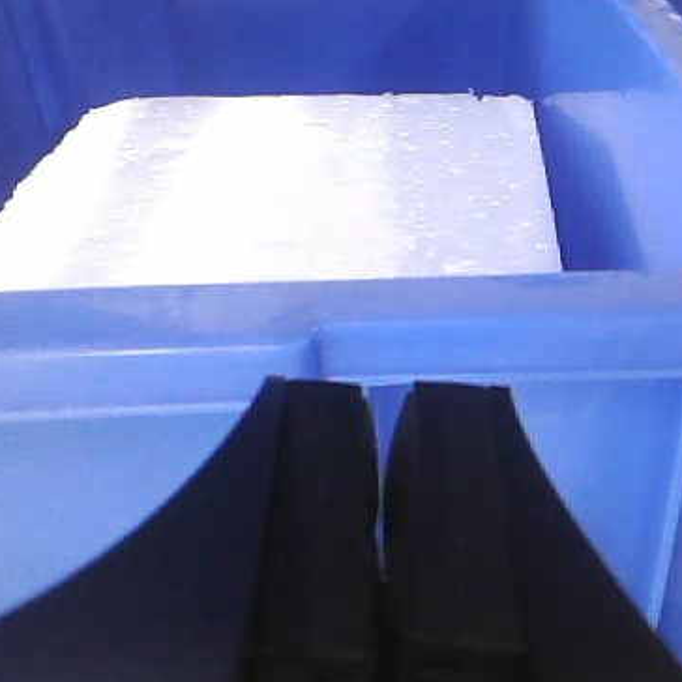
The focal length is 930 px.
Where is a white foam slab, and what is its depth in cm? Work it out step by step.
Location: (255, 188)
Opposite edges: (12, 196), (544, 179)
Span in pixels = √((544 - 12)² + (196 - 179)²) = 532 px
True span ≈ 24.5 cm
Depth = focal length × true span / span in pixels = 930 × 24.5 / 532 = 42.8 cm
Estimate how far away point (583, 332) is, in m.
0.166
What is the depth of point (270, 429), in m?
0.101
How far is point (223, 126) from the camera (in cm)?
48.5
